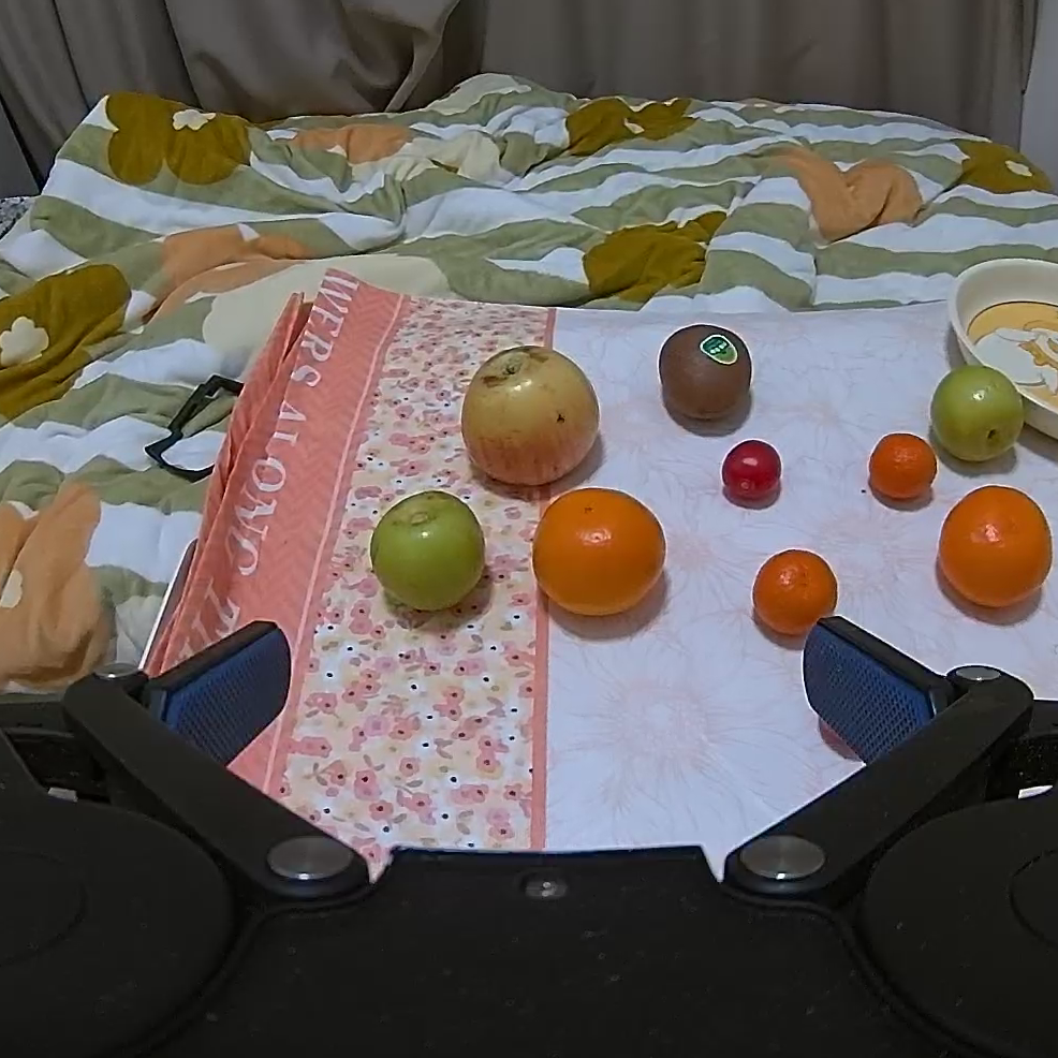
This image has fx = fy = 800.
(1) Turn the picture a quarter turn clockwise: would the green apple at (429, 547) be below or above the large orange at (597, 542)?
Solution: above
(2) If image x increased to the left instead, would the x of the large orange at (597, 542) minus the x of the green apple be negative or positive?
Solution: negative
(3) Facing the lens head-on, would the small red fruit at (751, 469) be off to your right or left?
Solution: left
